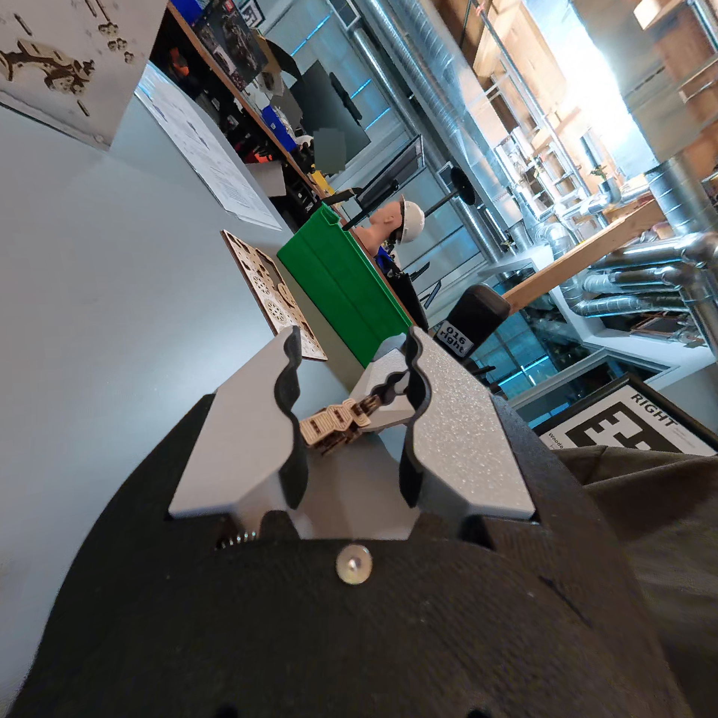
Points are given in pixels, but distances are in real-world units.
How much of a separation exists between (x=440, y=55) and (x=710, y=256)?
3.972m

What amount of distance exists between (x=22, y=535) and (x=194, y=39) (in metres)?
2.387

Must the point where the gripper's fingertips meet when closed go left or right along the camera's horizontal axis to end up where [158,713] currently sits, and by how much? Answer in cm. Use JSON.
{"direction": "left", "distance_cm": 2.4}

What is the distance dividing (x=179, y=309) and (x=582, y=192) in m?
4.468

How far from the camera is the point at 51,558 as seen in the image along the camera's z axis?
0.087 meters

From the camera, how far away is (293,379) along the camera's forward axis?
0.104 metres

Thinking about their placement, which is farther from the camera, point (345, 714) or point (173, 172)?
point (173, 172)

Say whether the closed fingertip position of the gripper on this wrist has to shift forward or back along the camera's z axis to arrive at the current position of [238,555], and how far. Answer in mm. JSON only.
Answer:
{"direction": "back", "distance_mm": 101}

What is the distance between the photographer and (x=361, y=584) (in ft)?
0.160

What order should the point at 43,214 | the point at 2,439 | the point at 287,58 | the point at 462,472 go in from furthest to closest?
the point at 287,58 > the point at 43,214 > the point at 2,439 > the point at 462,472

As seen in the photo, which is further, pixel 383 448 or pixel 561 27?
pixel 561 27

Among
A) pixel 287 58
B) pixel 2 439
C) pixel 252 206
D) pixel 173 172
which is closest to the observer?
pixel 2 439

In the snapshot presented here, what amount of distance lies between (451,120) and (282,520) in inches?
229.26

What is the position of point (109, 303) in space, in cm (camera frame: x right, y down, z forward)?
(-12.8, -2.8, 15.5)

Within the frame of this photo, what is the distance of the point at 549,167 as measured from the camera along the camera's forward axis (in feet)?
12.922

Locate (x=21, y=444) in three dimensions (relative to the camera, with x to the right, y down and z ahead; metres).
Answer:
(-0.107, 0.027, 0.096)

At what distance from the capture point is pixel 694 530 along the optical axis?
0.266 m

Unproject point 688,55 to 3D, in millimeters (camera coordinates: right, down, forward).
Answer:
(2336, -2150, 2137)

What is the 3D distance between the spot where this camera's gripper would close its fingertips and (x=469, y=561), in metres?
0.114

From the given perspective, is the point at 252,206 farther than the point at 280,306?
Yes

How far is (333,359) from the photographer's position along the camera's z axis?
407 millimetres

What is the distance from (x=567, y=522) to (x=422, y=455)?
1.21 inches

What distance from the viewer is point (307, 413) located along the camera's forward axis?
0.262 metres

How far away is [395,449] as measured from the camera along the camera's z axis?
1.342 ft

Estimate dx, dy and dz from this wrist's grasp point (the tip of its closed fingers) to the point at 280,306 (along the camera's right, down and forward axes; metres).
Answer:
(-0.089, -0.045, 0.190)

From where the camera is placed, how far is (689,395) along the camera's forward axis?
2492 millimetres

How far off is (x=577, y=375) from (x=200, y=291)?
4.359 meters
